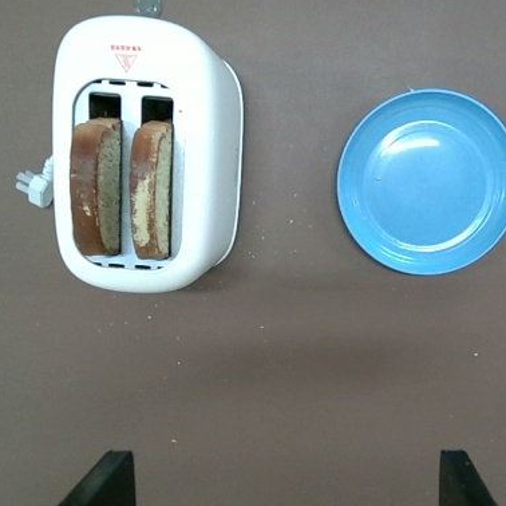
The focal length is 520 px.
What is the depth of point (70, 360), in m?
0.61
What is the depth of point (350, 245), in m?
0.59
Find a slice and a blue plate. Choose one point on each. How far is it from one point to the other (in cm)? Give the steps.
Slice: pixel (95, 151), depth ≈ 36.5 cm
Blue plate: pixel (429, 172), depth ≈ 57.3 cm
Gap across the image ≈ 27.9 cm
Depth gap = 57.3 - 36.5 = 20.8 cm
Total distance = √(gap across the image² + depth gap²) = √(27.9² + 20.8²) = 34.8 cm
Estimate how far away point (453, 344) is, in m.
0.62
